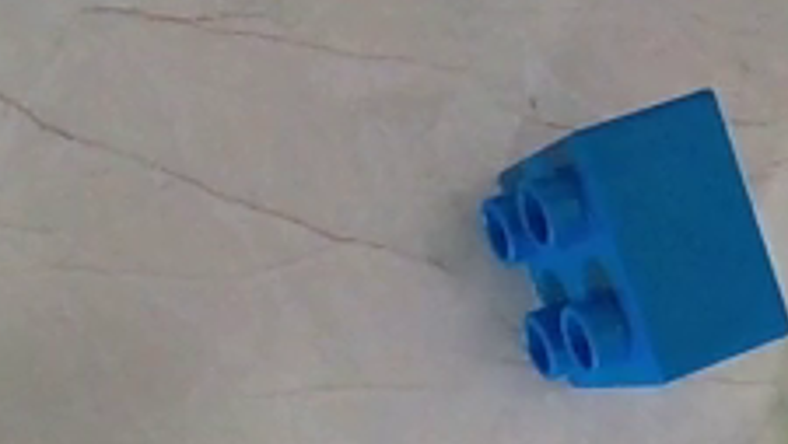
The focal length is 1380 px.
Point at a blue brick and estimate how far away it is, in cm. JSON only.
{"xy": [632, 228], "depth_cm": 16.1}
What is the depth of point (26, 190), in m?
0.168
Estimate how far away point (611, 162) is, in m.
0.160
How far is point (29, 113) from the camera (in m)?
0.168
